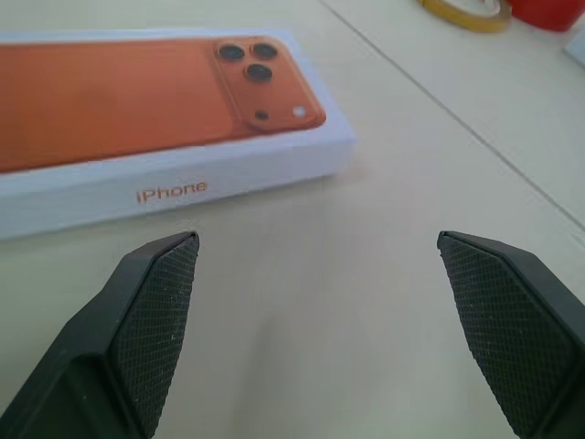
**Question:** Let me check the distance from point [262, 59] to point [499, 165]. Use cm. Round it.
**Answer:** 17

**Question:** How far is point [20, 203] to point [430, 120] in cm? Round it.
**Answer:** 24

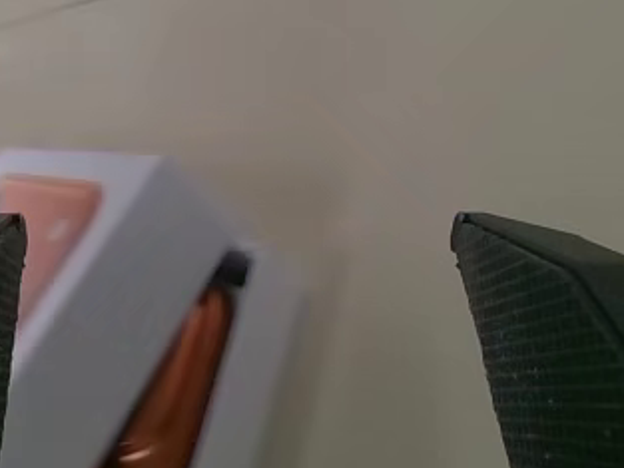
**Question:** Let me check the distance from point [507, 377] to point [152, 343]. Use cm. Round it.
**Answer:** 8

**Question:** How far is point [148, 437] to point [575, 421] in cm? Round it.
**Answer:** 9

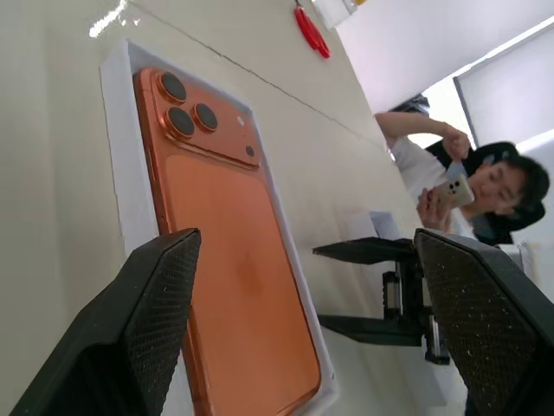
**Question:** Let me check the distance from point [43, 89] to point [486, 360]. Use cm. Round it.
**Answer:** 17

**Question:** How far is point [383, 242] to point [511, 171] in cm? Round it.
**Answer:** 100

